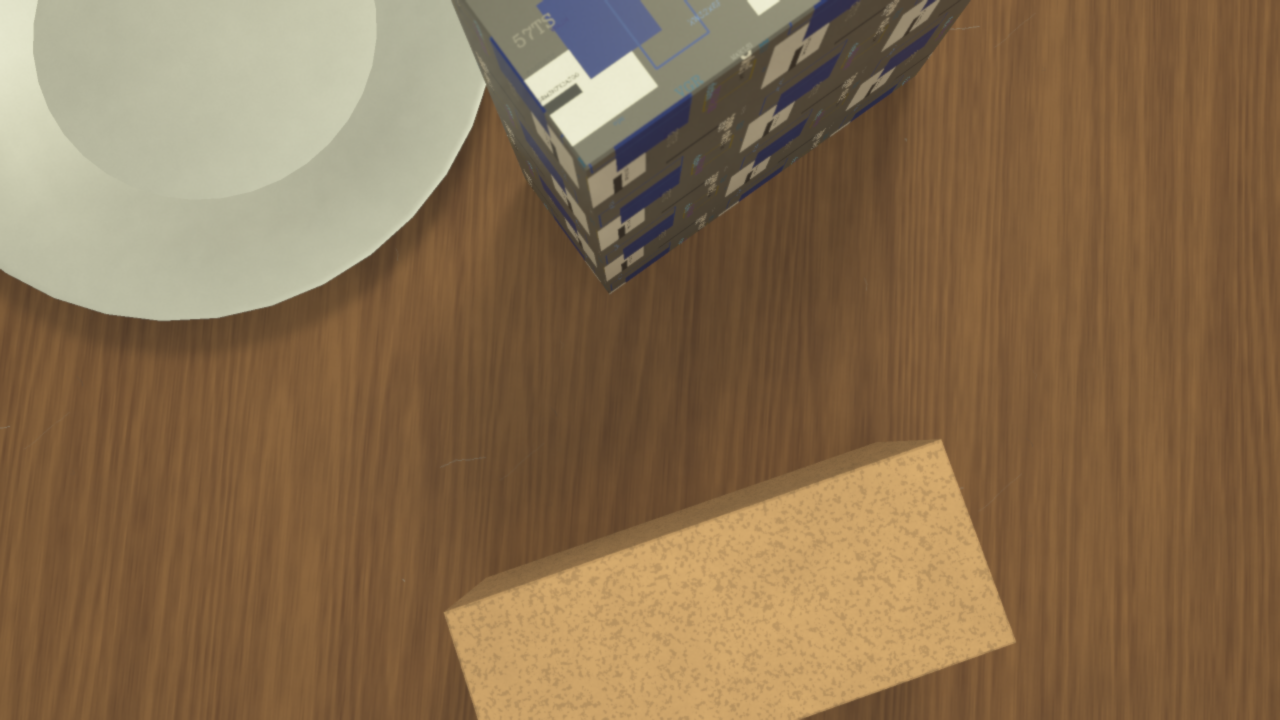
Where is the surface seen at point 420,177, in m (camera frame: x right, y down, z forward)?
(-0.094, -0.078, 0.434)

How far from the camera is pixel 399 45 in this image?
0.45m

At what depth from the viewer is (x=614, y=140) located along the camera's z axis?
0.25 m

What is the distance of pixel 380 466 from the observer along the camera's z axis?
44.3 centimetres

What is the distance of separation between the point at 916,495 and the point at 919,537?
0.01 m

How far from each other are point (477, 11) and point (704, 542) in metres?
0.19

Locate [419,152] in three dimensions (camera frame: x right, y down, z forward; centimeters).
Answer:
(-9.6, -9.0, 43.8)

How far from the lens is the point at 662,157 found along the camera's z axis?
0.29 metres

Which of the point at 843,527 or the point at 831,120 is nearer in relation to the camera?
the point at 843,527

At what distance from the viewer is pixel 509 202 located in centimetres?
45.4

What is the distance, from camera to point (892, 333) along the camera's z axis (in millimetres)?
449

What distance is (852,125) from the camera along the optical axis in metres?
0.46

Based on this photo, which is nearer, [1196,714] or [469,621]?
[469,621]

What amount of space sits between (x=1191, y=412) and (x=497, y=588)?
12.25 inches

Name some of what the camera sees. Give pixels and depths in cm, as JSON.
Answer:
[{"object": "box", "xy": [744, 601], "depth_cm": 34.3}]

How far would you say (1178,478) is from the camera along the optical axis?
0.44m

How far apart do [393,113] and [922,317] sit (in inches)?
9.91

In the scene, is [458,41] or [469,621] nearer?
[469,621]
